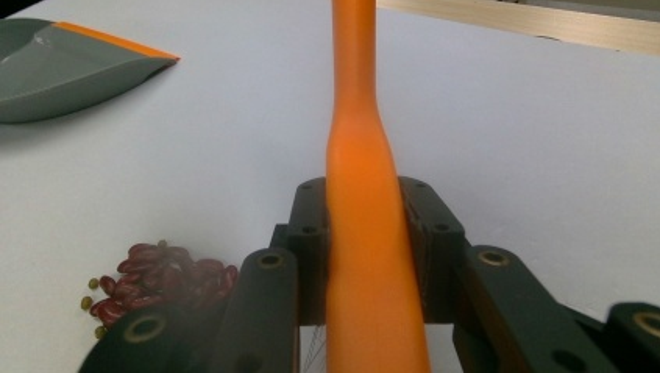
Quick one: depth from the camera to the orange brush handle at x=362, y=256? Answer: 8.2 cm.
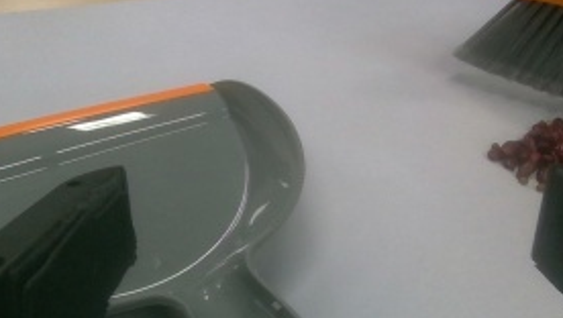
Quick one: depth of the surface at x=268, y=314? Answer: 13.4 cm.
